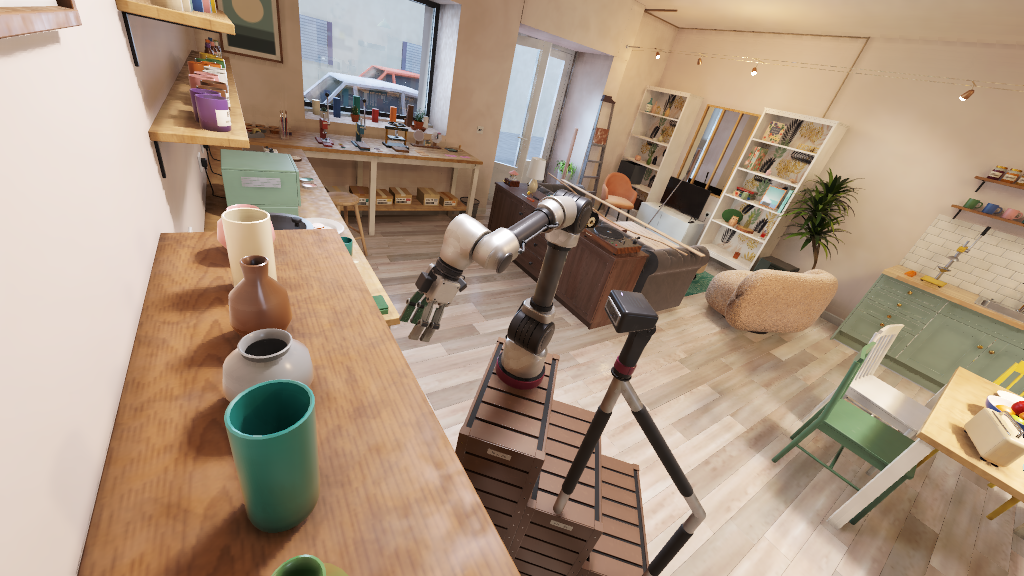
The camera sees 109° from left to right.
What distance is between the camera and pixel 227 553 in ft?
1.259

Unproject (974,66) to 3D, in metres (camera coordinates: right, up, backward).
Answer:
(4.396, 2.105, -3.526)

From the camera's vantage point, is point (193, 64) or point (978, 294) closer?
point (193, 64)

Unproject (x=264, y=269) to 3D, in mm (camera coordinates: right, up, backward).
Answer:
(-390, 29, -584)

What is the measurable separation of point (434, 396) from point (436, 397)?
1.4cm

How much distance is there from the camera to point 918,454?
5.820 ft

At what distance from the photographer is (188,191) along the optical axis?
1420 mm

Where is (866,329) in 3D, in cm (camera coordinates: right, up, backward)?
(377.1, -44.2, -394.6)

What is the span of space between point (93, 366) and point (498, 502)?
1.064m

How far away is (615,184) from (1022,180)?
3990mm

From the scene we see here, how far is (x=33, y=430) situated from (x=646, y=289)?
3.511 meters

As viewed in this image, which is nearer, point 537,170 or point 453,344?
point 453,344

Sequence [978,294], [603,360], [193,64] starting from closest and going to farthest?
1. [193,64]
2. [603,360]
3. [978,294]

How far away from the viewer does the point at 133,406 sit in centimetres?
49.6

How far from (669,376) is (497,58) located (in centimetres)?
391.7

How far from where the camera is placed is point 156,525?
1.284ft

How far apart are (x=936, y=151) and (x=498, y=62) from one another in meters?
4.692

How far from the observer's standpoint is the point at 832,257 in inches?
179.38

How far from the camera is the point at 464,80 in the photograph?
4254mm

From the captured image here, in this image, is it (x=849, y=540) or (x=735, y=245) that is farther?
(x=735, y=245)

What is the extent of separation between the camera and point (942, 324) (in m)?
3.501

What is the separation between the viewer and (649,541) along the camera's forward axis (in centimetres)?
179.8

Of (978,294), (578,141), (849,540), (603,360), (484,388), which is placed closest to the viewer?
(484,388)
